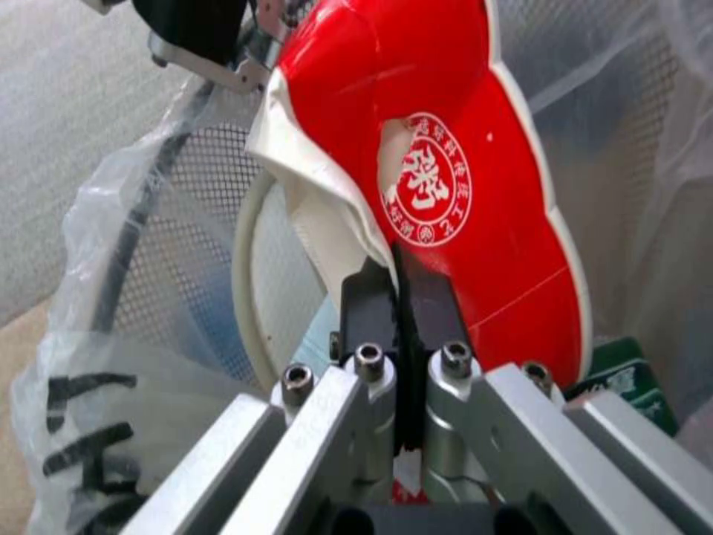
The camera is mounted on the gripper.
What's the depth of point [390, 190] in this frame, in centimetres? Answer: ~12.8 cm
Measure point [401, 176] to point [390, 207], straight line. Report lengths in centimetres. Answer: ~0.9 cm
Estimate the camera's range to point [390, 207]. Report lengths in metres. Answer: ~0.128 m
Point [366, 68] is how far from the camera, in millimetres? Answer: ~116 mm
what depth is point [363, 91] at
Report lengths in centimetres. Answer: ~11.8 cm
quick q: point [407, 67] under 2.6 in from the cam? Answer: no
